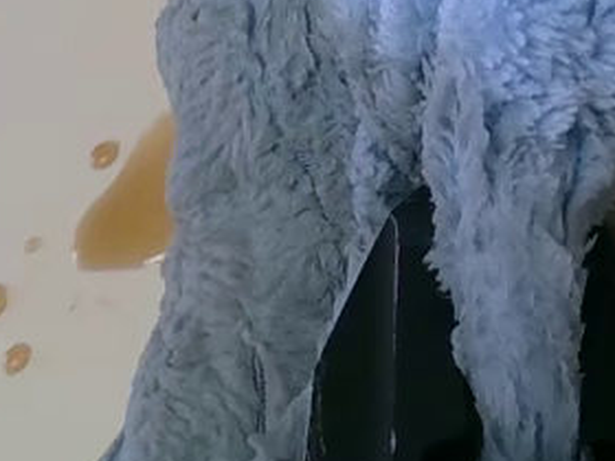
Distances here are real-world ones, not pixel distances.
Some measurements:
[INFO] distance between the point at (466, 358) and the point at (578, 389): 1.1 centimeters
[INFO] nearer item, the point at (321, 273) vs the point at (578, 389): The point at (578, 389)
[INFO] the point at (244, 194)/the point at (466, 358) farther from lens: The point at (244, 194)
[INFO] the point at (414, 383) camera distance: 8.2 centimeters
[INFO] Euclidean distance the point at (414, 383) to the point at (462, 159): 2.3 centimeters
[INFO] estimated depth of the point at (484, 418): 8.1 centimeters
